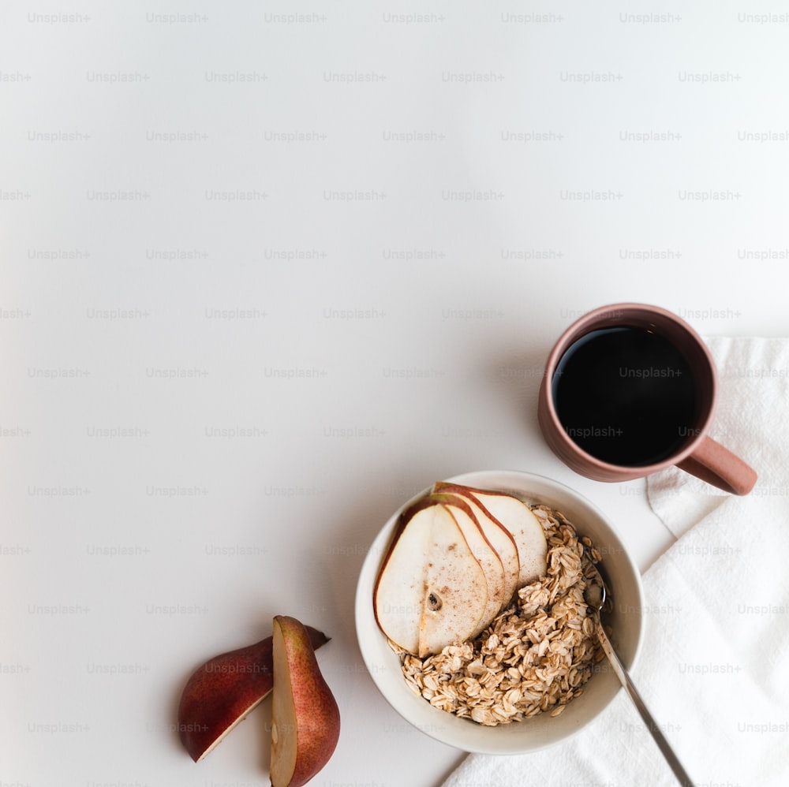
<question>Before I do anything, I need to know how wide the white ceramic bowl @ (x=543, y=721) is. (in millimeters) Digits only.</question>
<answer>145</answer>
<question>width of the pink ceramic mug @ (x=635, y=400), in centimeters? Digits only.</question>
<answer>9.3</answer>
